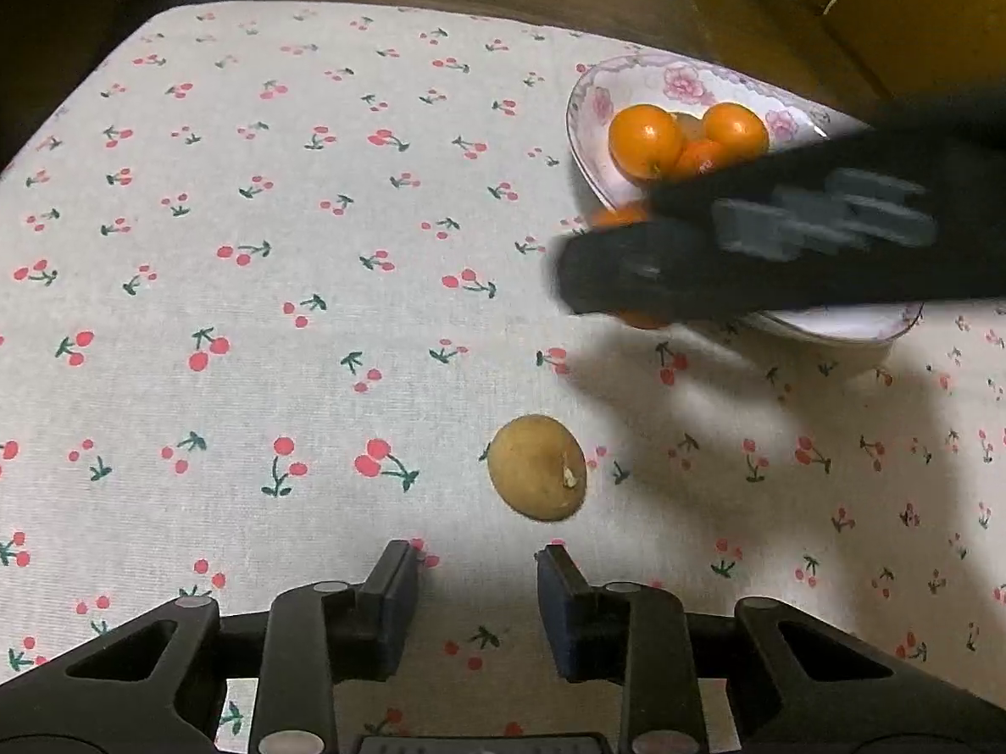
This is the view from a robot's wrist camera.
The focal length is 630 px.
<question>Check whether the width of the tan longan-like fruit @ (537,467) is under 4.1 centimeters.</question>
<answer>Yes.</answer>
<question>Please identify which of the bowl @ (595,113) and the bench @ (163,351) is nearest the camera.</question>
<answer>I'd say the bench.</answer>
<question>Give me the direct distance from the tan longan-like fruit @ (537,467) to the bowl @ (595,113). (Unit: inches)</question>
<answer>Around 6.9 inches.</answer>
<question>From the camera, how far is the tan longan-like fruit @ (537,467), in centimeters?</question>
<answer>17.5 centimeters from the camera.</answer>
